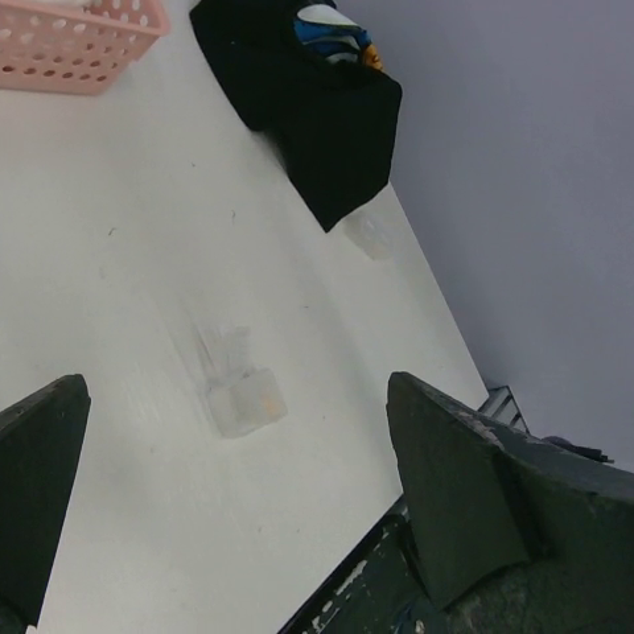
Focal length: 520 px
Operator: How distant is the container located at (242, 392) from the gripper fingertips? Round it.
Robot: About 0.24 metres
